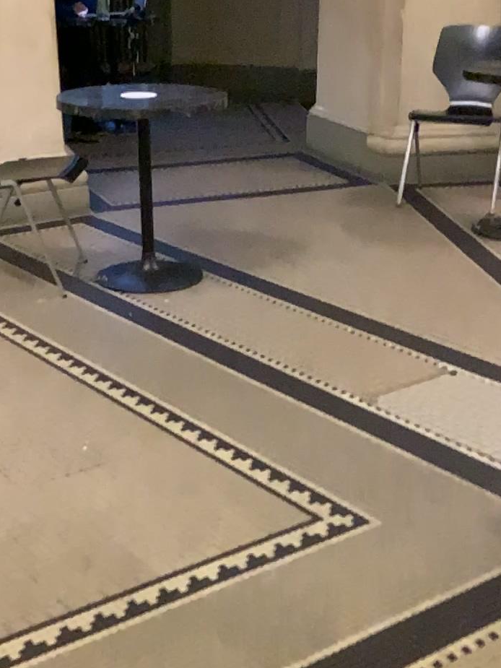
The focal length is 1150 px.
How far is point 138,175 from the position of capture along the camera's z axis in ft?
14.9

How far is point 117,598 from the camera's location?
244 centimetres

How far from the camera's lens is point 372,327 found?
13.2ft

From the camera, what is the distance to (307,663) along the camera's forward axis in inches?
87.1

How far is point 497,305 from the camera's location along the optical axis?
4.21 meters

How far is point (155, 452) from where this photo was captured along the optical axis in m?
3.11

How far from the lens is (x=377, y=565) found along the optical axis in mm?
2556

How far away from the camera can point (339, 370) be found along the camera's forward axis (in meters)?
3.64

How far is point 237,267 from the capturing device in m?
4.72
